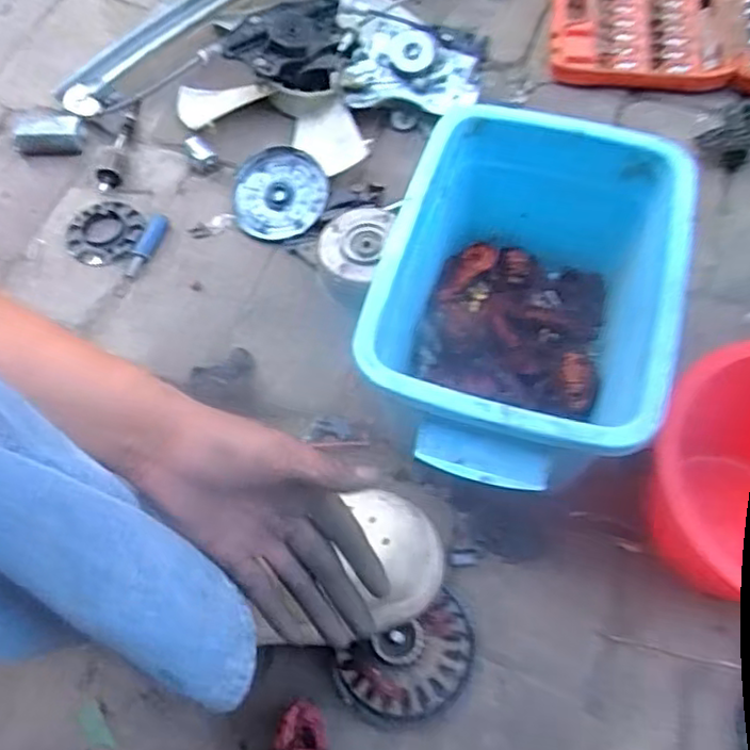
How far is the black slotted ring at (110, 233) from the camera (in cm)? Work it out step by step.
Edges: (65, 233), (142, 233)
Actual size ≈ 7.8 cm
Size in the image = 142 - 65 = 77 px
Focal length ≈ 690 px
Depth = focal length × actual size / size in the image = 690 × 7.8 / 77 = 69.9 cm
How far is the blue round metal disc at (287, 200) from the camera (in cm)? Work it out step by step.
Edges: (233, 194), (329, 194)
Actual size ≈ 9.8 cm
Size in the image = 329 - 233 = 96 px
Depth = focal length × actual size / size in the image = 690 × 9.8 / 96 = 70.4 cm
